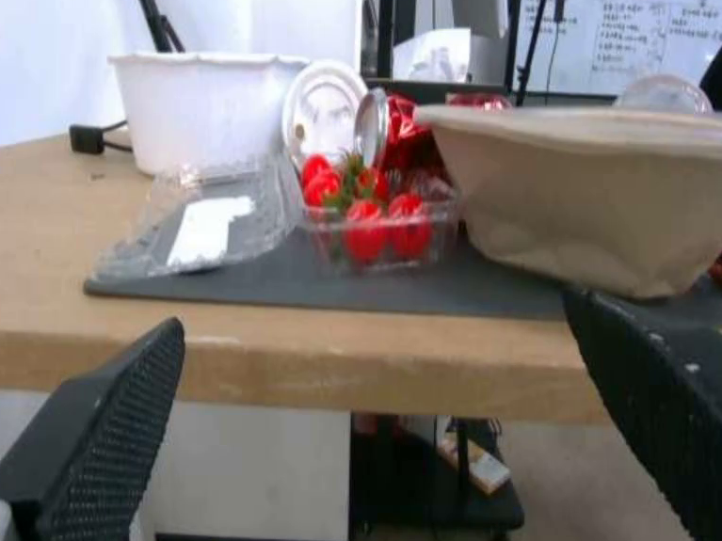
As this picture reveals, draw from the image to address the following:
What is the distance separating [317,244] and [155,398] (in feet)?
0.551

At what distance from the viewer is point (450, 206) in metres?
0.266

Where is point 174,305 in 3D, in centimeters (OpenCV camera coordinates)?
(-8.9, 1.3, 21.5)

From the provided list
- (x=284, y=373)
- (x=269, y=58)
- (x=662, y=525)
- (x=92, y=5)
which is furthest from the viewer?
(x=662, y=525)

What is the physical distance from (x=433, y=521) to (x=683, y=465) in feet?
3.605

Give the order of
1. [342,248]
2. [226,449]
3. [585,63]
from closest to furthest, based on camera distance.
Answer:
[342,248]
[226,449]
[585,63]

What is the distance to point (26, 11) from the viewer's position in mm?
740

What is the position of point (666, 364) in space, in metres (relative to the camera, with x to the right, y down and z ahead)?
(0.057, 0.013, 0.089)

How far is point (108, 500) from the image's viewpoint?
7.9 cm

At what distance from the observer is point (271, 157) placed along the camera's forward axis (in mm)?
461

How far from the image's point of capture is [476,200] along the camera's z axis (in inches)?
10.49

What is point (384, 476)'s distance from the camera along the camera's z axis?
45.33 inches

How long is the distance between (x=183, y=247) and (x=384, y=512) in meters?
0.953

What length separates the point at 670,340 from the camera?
9.2 cm

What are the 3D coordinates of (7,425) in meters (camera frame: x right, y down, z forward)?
(-0.771, 0.254, 0.943)

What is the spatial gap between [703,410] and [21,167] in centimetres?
57.7

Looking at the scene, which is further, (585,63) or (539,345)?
(585,63)

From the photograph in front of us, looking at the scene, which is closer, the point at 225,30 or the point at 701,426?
the point at 701,426

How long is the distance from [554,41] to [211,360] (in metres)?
2.704

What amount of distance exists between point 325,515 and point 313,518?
0.087 feet

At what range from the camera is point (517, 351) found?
199mm

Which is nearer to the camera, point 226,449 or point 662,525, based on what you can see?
point 226,449

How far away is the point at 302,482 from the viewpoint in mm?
997
